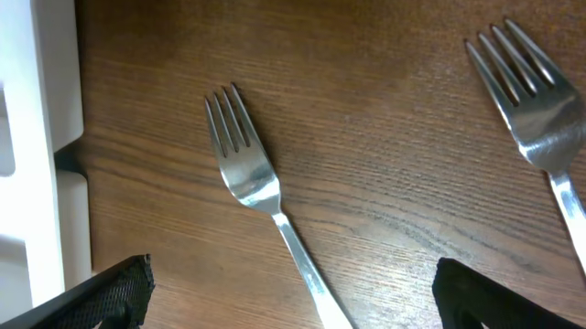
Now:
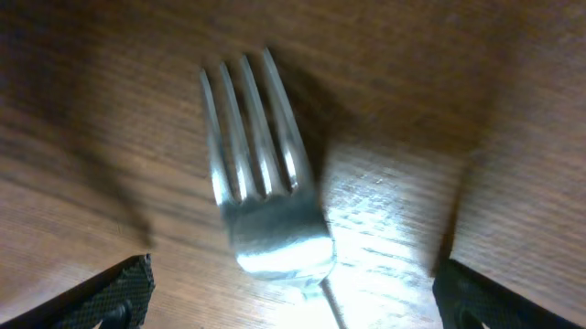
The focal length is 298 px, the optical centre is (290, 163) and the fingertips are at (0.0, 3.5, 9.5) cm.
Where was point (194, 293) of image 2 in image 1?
[215, 238]
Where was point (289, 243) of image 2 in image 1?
[256, 184]
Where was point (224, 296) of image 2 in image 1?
[233, 237]
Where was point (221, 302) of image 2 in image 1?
[232, 241]
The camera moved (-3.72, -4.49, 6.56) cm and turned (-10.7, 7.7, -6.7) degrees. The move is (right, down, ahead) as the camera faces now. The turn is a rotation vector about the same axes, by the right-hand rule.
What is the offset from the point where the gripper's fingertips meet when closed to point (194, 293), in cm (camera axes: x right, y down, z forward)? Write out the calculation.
Match in image 1: (215, 238)
Lens distortion: small
With the camera's turn undone = (215, 238) rotated by (10.7, -7.7, 6.7) degrees = (168, 171)
Shift in y = 171 - 293 = -122 px
Pixels from centre = 171 - 163 = 8 px
Depth = (focal length · move down - pixels from centre · move ahead) / shift = (298 · (-4.49) - 8 · 6.56) / (-122) = (-1338.02 - 52.48) / (-122) = -1390.5 / (-122) = 11.4 cm
Right of the camera = (x - centre x) · depth / focal length = (194 - 290) · 11.4 / 298 = -3.7 cm
Down from the camera = (y - centre y) · depth / focal length = (293 - 163) · 11.4 / 298 = 5.0 cm
From the fingertips = (right, down, depth) - fingertips = (-3.7, 5.0, 11.4) - (0.0, 3.5, 9.5) = (-3.7, 1.5, 1.9) cm
If I closed now, would that point be between the fingertips? no
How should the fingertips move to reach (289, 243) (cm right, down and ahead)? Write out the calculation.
Match in image 1: (256, 184)
Lens distortion: small
With the camera's turn undone = (256, 184) rotated by (10.7, -7.7, 6.7) degrees = (215, 121)
Shift in y = 121 - 243 = -122 px
Pixels from centre = 121 - 163 = -42 px
Depth = (focal length · move down - pixels from centre · move ahead) / shift = (298 · (-4.49) - (-42) · 6.56) / (-122) = (-1338.02 - (-275.52)) / (-122) = -1062.5 / (-122) = 8.7 cm
Right of the camera = (x - centre x) · depth / focal length = (289 - 290) · 8.7 / 298 = 0.0 cm
Down from the camera = (y - centre y) · depth / focal length = (243 - 163) · 8.7 / 298 = 2.3 cm
From the fingertips = (right, down, depth) - fingertips = (0.0, 2.3, 8.7) - (0.0, 3.5, 9.5) = (0.0, -1.2, -0.8) cm
If I closed now, would that point be between the fingertips? maybe
